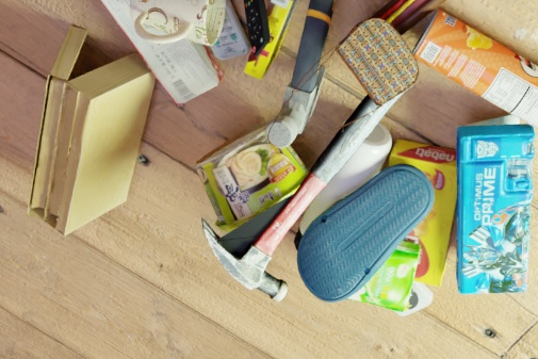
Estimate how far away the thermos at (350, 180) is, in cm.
129.2
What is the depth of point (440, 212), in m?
1.262
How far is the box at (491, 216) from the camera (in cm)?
122.3
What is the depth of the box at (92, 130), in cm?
132.6
